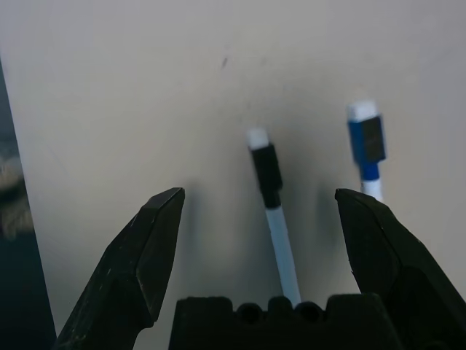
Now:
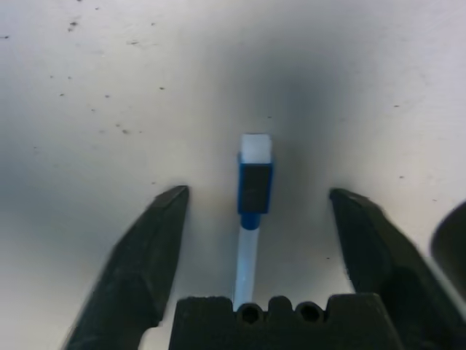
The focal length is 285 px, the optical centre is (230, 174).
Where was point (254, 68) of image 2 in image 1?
[363, 84]
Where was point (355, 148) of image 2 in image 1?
[443, 115]
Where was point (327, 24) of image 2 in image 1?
[400, 44]
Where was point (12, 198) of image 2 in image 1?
[205, 234]
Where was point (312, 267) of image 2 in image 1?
[441, 226]
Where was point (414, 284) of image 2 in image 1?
on the gripper
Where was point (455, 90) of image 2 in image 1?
out of view
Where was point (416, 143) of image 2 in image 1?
out of view
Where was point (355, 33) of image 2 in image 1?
[419, 43]
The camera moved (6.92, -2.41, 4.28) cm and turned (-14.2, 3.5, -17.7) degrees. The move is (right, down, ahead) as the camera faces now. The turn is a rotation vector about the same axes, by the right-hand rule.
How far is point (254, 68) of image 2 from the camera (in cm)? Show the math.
Same point in image 1: (363, 84)
Lens distortion: small
With the camera's turn undone = (363, 84) rotated by (14.2, -3.5, 17.7) degrees = (387, 51)
Shift in x = 387 − 254 = 133 px
Pixels from centre = 387 − 230 = 157 px
Depth = (focal length × move right − pixels from centre × move ahead) ÷ shift = (285 × 6.92 − 157 × 4.28) ÷ 133 = (1972.2 − 671.96) ÷ 133 = 1300.24 ÷ 133 = 9.8 cm
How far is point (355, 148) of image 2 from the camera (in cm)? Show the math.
Same point in image 1: (443, 115)
Lens distortion: small
With the camera's turn undone = (443, 115) rotated by (14.2, -3.5, 17.7) degrees = (446, 110)
Shift in x = 446 − 355 = 91 px
Pixels from centre = 446 − 230 = 216 px
Depth = (focal length × move right − pixels from centre × move ahead) ÷ shift = (285 × 6.92 − 216 × 4.28) ÷ 91 = (1972.2 − 924.48) ÷ 91 = 1047.72 ÷ 91 = 11.5 cm
